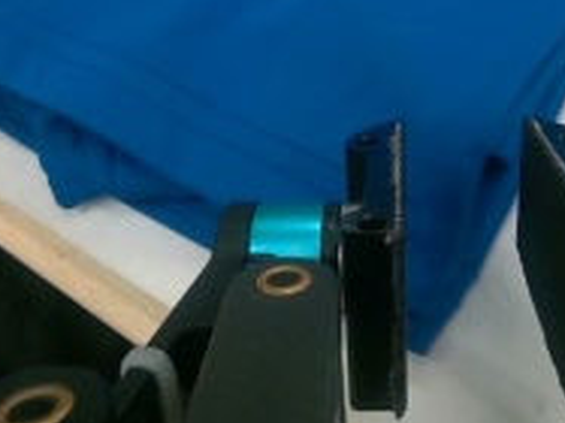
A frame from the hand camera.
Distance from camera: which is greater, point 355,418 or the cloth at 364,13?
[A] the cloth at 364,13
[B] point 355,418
A
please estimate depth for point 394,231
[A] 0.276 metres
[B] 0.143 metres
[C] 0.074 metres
C
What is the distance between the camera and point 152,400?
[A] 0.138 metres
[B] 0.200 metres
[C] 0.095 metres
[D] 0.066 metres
D
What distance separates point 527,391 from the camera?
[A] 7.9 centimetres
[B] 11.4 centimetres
B
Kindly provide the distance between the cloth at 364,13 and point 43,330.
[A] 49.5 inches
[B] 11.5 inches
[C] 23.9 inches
B
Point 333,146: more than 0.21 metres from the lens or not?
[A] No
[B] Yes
A
